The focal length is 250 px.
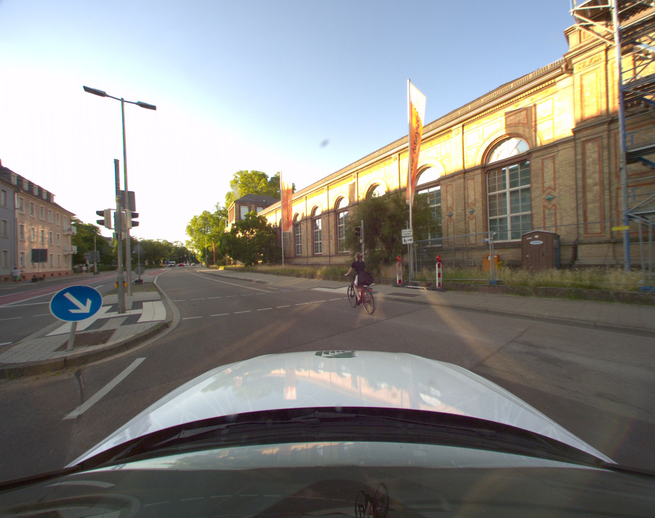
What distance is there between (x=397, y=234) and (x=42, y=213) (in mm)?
51890

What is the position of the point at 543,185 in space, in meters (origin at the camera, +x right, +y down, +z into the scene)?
(10.38, -3.47, 12.02)

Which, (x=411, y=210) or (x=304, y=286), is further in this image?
(x=304, y=286)

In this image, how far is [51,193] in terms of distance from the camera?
39805mm

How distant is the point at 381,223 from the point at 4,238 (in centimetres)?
4180

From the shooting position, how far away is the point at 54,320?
22.5ft

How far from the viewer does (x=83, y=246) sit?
5800cm

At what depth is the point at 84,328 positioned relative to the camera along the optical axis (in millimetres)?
5790

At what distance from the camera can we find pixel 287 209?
79.2ft

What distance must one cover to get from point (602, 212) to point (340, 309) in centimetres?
1134

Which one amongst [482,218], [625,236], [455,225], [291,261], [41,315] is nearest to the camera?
[41,315]

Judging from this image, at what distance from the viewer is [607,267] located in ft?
27.3

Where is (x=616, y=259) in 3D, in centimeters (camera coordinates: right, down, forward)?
(1117, 9, 960)

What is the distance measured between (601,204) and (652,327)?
7741mm

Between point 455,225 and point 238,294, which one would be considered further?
point 455,225

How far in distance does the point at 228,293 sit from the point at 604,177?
16.8 meters

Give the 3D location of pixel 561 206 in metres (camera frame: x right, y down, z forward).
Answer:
(10.74, -2.35, 11.46)

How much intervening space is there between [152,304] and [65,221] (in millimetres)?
54076

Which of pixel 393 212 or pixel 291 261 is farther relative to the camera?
pixel 291 261

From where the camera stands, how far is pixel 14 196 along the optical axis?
29.5 meters

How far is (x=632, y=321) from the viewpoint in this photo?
509 centimetres

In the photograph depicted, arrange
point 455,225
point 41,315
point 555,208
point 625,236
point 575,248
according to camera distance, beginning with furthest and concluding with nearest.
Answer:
point 455,225
point 555,208
point 575,248
point 625,236
point 41,315

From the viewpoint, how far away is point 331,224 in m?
26.9
